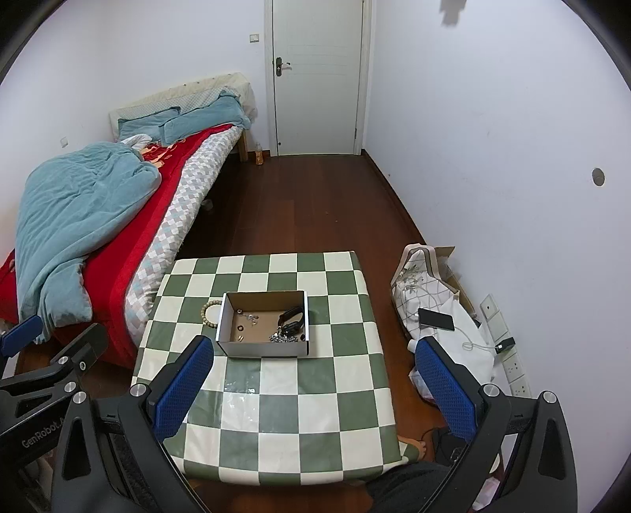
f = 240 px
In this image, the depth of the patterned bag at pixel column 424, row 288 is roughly 91.4 cm.
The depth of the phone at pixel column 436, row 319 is 80.9 cm.
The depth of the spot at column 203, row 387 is 42.2 cm.
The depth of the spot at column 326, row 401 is 41.8 cm.
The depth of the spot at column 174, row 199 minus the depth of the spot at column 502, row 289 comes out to 18.7 cm.
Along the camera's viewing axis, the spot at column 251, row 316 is 54.5 cm out.
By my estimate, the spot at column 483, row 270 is 79.4 cm from the camera.
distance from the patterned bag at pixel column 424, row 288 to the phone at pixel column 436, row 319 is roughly 14.9 cm
